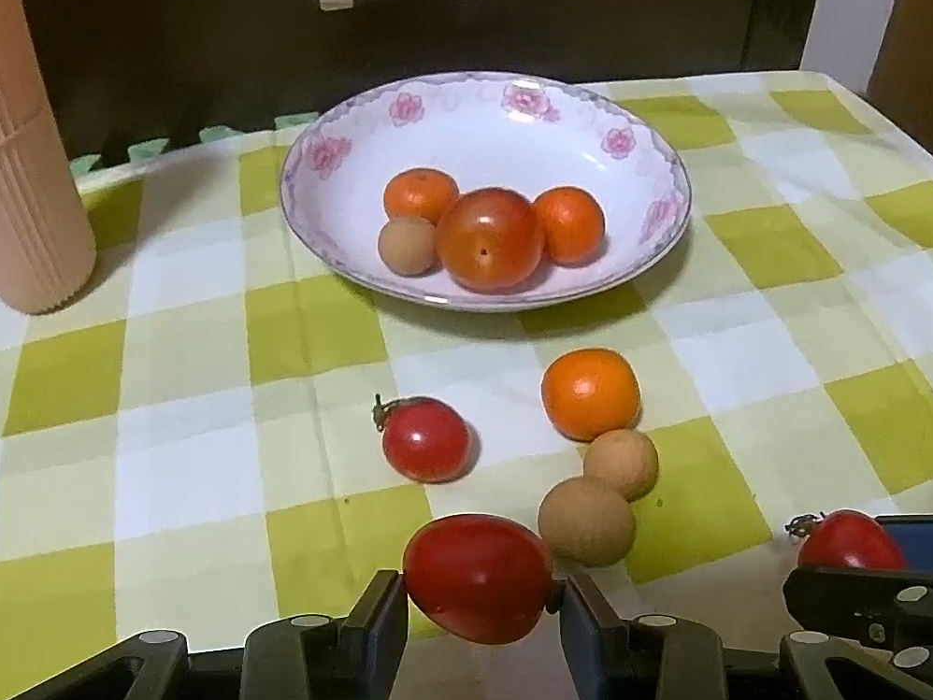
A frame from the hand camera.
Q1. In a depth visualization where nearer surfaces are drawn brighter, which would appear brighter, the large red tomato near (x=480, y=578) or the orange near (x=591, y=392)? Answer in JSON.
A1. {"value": "the large red tomato"}

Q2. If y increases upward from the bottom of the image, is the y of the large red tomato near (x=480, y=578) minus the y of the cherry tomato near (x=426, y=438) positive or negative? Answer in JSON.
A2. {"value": "negative"}

